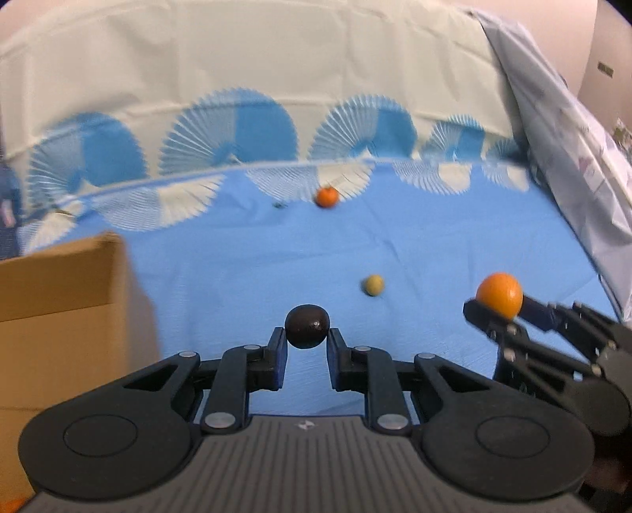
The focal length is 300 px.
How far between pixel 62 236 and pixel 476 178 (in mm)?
934

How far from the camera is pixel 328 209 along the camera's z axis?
494 mm

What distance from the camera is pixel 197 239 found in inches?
16.57

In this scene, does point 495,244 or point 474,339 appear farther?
point 495,244

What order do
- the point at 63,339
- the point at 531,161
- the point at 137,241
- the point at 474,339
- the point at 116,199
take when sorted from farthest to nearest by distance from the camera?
the point at 531,161 → the point at 116,199 → the point at 137,241 → the point at 474,339 → the point at 63,339

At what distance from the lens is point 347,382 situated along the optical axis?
99 millimetres

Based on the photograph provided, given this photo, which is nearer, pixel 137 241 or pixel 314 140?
pixel 137 241

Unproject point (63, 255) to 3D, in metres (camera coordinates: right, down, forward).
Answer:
(-0.257, -0.009, 0.228)

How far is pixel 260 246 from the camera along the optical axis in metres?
0.424

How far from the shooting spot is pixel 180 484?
1.50 inches

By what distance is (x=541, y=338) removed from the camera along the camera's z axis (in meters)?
0.348

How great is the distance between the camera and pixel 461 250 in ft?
1.519

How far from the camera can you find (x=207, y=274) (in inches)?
15.12

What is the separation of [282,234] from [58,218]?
1.465 ft

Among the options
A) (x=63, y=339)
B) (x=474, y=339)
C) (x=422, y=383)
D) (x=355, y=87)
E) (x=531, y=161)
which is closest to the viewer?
(x=422, y=383)

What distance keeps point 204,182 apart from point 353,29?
0.427 metres

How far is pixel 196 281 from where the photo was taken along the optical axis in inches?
14.72

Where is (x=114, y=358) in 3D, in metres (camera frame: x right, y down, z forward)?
(-0.140, 0.068, 0.170)

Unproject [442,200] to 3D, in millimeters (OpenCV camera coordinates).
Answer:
(278, -132, 558)

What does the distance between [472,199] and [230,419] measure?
0.675m

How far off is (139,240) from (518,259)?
68.0 cm

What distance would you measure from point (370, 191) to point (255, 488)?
55.0 cm
